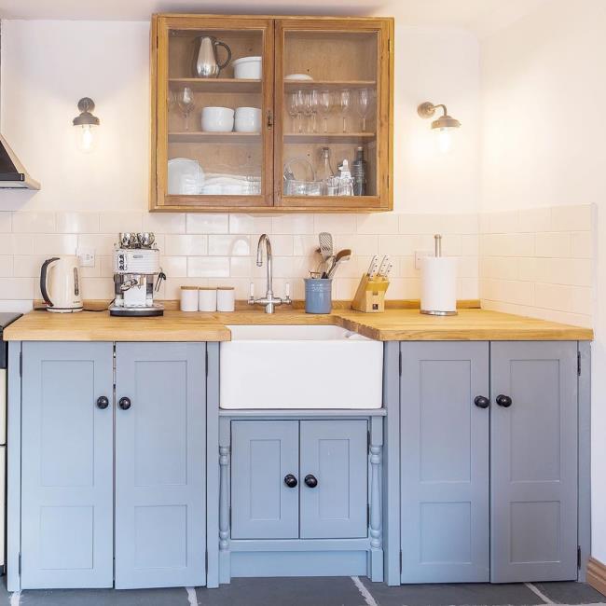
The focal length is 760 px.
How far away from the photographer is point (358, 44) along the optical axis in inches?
122

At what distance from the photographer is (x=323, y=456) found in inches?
102

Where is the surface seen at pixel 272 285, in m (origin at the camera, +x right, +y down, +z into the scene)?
(-0.13, -0.08, 3.37)

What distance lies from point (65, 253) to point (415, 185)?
5.15ft

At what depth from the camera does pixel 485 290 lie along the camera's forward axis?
3.43 m

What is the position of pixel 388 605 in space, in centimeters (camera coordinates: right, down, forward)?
(27, 95, 241)

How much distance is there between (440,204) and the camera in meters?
3.45

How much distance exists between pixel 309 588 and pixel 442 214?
1.74 meters

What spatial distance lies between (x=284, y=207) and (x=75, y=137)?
994mm

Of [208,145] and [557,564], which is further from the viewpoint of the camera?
[208,145]

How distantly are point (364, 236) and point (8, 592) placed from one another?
198 centimetres

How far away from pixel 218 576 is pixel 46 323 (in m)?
1.04

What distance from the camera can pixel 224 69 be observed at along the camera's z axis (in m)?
3.05

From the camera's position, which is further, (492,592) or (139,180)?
(139,180)

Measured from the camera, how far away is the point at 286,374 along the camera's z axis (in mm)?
2541

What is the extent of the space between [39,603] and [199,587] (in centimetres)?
50

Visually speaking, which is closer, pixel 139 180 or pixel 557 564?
pixel 557 564

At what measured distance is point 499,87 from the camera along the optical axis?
326 cm

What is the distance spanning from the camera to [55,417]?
2.47 meters

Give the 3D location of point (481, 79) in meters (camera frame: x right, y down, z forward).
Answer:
(0.80, -1.00, 3.43)

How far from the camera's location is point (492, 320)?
284cm
